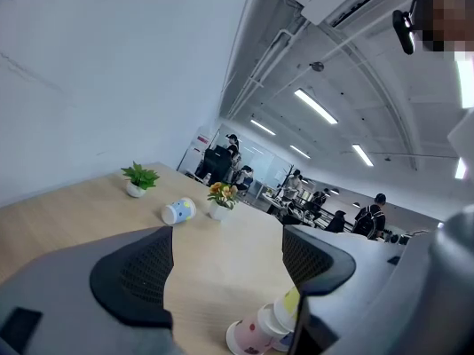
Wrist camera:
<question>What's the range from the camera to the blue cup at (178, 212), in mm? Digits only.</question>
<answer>341</answer>
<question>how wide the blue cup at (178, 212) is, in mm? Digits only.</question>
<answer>60</answer>
